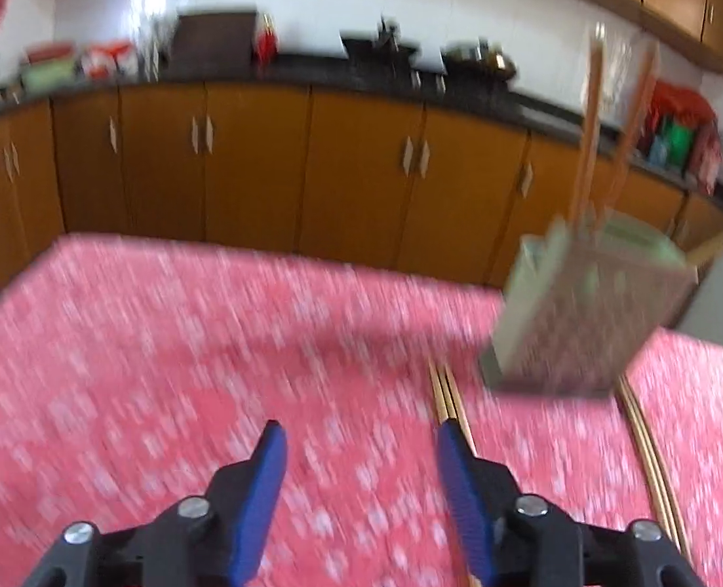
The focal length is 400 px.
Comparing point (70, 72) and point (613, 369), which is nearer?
point (613, 369)

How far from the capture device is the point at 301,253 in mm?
1503

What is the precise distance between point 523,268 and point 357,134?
1.116 m

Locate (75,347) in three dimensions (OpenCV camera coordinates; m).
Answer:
(-0.216, 0.035, 0.246)

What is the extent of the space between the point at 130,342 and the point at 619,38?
222.3 centimetres

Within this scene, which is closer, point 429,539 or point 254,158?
point 429,539

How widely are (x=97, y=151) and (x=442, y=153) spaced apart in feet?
4.272

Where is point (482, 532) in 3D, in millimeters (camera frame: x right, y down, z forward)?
(25, 48, 69)

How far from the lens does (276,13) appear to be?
4.775 feet

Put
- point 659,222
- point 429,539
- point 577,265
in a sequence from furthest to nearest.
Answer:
point 659,222 → point 577,265 → point 429,539

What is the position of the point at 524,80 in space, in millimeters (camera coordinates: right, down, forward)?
(738, -995, 1562)

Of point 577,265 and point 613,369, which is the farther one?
point 613,369

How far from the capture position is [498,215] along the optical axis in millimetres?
1372

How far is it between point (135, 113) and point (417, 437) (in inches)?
58.87

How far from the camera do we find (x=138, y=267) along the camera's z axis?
345mm

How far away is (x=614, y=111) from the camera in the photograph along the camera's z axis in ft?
5.163

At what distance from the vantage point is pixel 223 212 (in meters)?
1.420

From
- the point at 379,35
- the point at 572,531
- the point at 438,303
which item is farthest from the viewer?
the point at 379,35

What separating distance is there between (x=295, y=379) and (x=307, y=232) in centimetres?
123.2

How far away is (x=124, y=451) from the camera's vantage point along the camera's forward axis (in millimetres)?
190

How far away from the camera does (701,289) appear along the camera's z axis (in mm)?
1430

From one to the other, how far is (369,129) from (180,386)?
46.10 inches

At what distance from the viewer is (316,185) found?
1.353 meters
